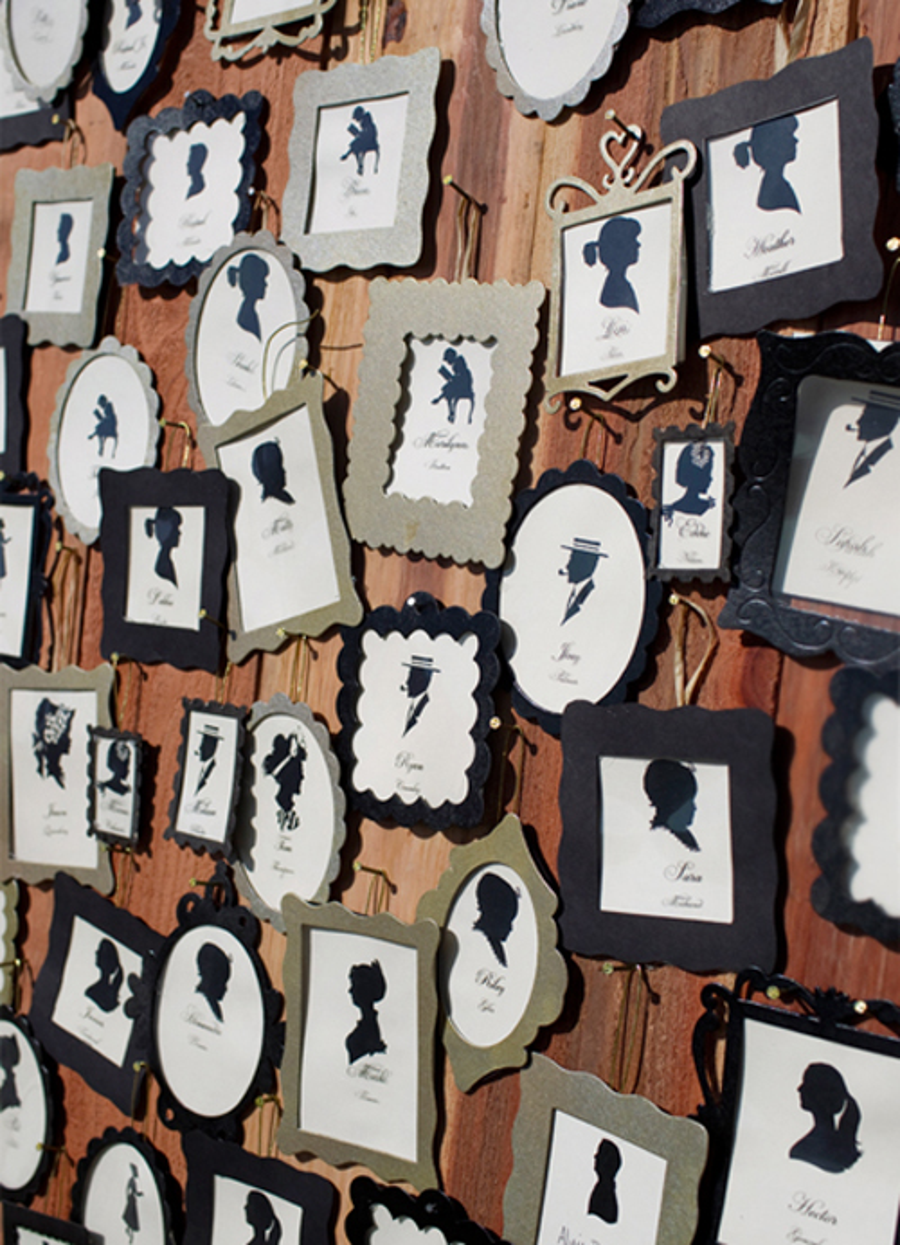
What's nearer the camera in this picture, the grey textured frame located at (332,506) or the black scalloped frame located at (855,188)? The black scalloped frame
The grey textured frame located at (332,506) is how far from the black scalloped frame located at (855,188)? 34.0 centimetres
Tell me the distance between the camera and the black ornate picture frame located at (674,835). 84.1 centimetres
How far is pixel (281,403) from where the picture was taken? 97.8 centimetres
